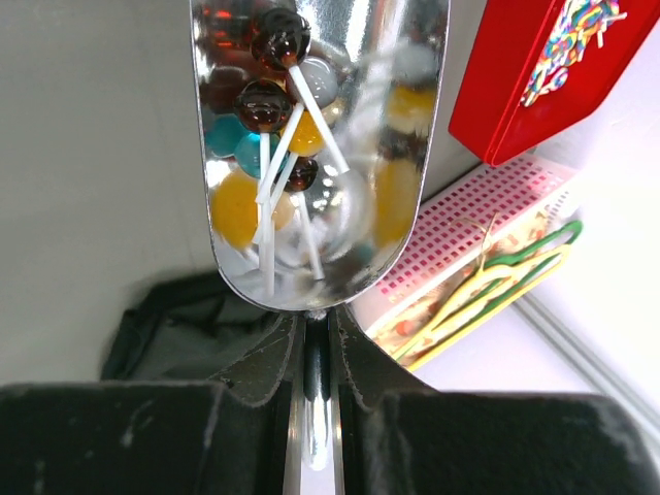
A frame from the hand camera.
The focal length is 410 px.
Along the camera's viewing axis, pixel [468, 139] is 0.402 meters out.
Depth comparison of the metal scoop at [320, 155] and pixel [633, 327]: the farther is pixel [633, 327].
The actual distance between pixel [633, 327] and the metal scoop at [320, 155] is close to 0.655 meters.
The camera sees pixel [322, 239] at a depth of 0.122 meters.
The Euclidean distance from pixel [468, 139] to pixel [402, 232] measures 0.323 meters.
